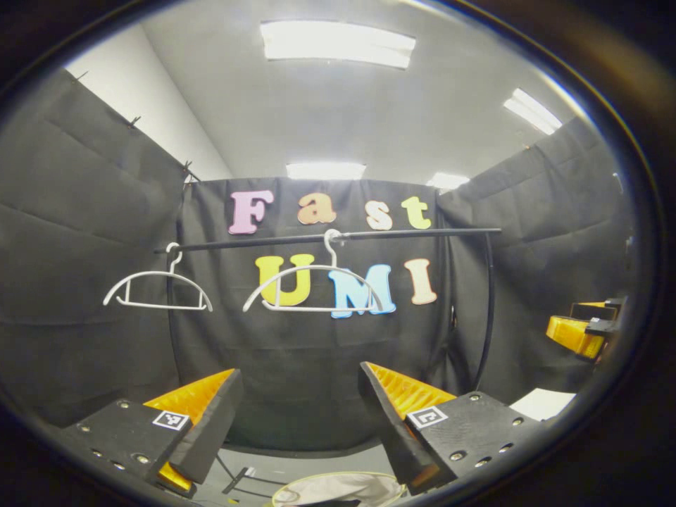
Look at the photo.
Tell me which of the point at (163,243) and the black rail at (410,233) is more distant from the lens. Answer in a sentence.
For the point at (163,243) versus the black rail at (410,233), the deeper object is the point at (163,243).
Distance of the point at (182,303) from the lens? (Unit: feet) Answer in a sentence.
The point at (182,303) appears at a camera distance of 3.3 feet.
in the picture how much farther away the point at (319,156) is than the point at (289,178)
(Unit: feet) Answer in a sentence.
The range offset of the point at (319,156) beyond the point at (289,178) is 4.3 feet.
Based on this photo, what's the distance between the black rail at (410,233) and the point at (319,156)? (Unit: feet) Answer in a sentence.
The distance from the black rail at (410,233) to the point at (319,156) is 8.7 feet.
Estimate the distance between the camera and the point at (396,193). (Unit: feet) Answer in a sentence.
In camera coordinates, the point at (396,193) has a depth of 4.8 feet.
